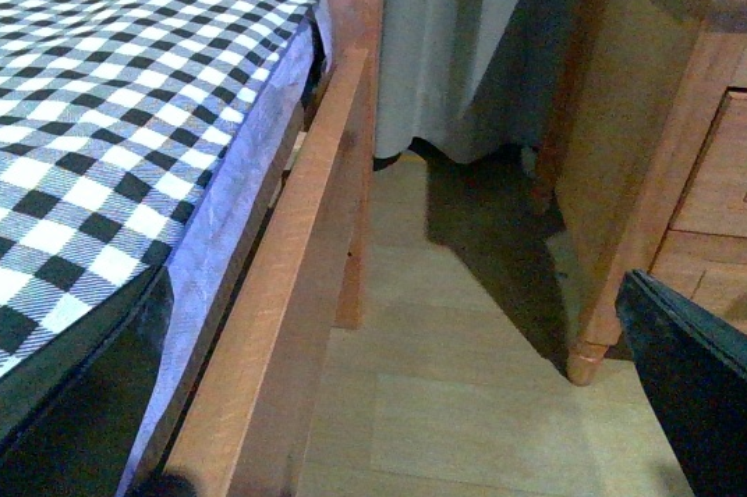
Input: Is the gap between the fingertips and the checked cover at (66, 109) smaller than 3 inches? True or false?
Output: false
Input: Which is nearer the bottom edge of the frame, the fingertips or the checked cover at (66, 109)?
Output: the fingertips
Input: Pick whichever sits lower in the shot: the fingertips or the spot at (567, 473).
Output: the spot at (567, 473)
